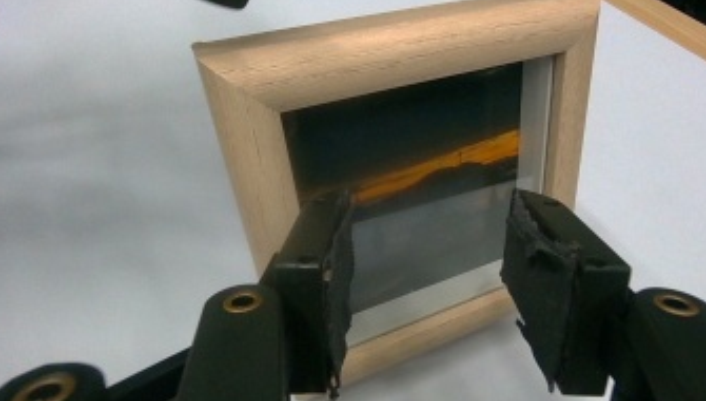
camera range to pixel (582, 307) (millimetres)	72
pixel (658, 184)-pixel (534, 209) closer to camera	pixel (534, 209)
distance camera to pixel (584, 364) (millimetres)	74
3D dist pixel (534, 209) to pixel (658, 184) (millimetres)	204
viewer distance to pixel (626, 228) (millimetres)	226
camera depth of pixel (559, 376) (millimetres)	77
